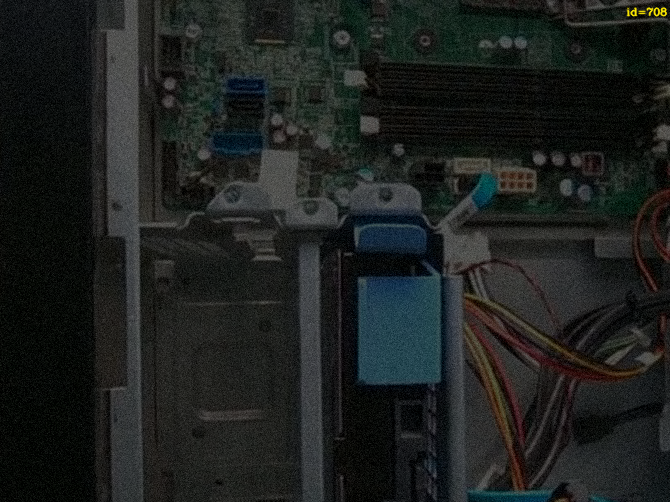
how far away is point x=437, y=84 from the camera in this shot Roughly 299mm.
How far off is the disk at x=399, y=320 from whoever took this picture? Roughly 156mm.
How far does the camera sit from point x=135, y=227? Roughly 143mm.
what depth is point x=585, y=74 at Roughly 305mm.
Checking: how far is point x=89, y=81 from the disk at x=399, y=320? Roughly 85mm.
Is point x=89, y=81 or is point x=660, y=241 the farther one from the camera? Point x=660, y=241.
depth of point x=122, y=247 Roughly 142mm.
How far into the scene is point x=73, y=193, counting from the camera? Roughly 136mm.
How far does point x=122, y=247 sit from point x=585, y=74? Roughly 246mm.
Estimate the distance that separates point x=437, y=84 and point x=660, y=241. Roughly 134mm.
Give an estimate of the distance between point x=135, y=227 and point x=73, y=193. Roughly 14mm.
